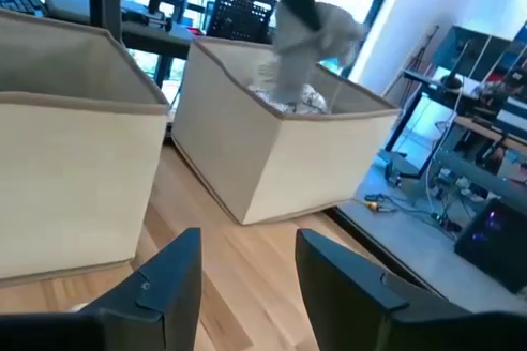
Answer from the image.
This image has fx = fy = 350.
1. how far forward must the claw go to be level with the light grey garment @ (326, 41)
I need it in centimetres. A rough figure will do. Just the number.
38
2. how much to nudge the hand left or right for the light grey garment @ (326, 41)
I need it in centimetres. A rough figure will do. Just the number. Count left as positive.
-12
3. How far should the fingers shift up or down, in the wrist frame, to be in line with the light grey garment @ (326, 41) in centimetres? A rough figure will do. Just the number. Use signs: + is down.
-7
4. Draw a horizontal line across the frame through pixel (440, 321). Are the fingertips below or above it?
above
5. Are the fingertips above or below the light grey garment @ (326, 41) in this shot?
below
